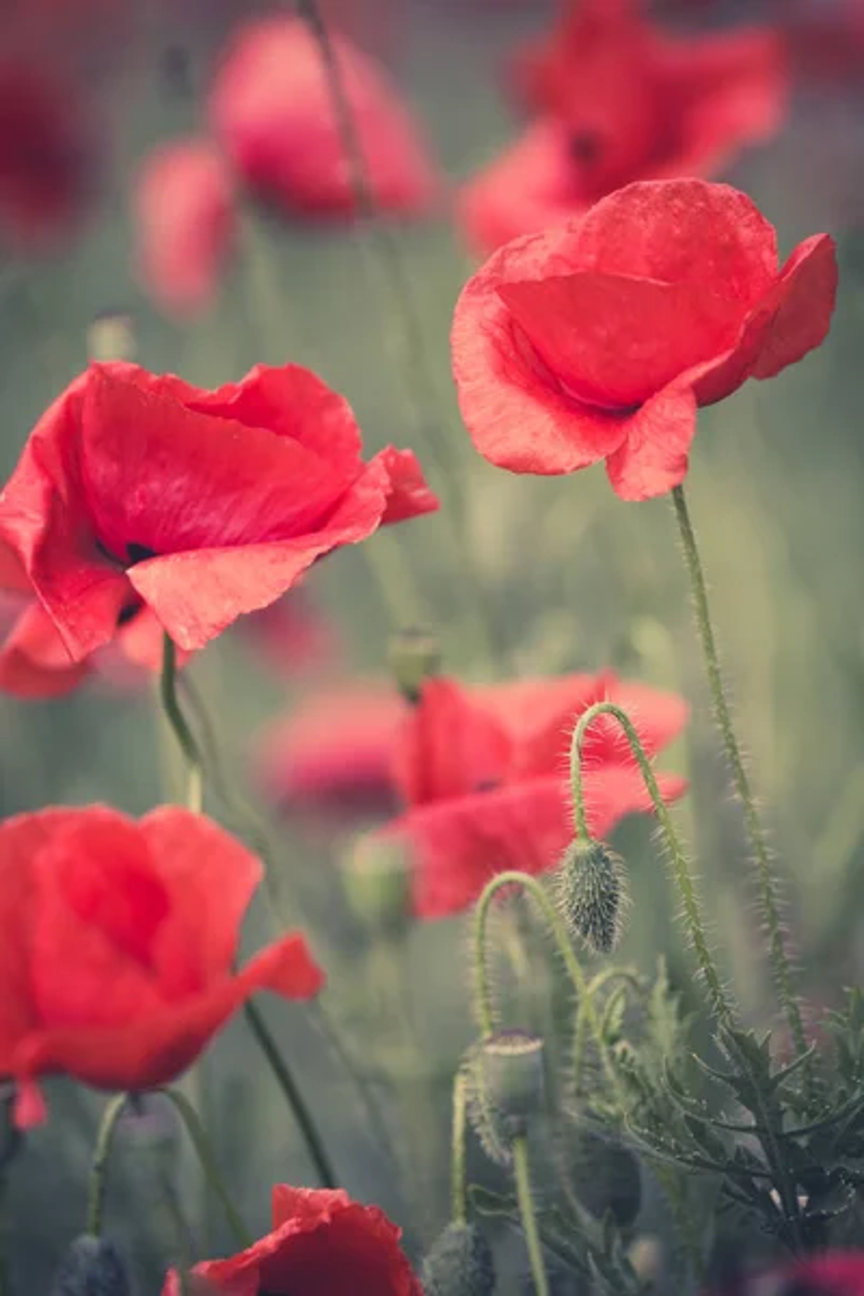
Width-wise, the poppy seed pod at (592, 895) comes in at 12 mm.
The poppy seed pod at (592, 895) sits 481 mm from the camera.
The distance from the camera to the green stem at (741, 776) is 488 mm.
Measured end to end, the red poppy flower at (633, 331) is approximately 69 mm.
In real life, the poppy seed pod at (592, 895) is about 20 mm long.
